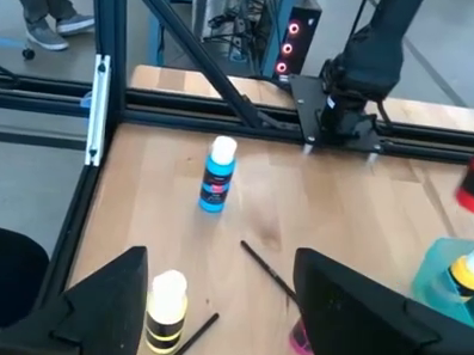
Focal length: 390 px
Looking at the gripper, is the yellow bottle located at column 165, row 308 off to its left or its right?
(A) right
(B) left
(B) left
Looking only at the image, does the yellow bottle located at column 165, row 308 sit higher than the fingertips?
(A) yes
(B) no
(B) no
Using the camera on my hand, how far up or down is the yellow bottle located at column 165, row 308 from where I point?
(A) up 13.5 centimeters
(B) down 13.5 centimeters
(B) down 13.5 centimeters
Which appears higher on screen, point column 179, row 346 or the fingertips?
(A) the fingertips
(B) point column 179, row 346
(A) the fingertips
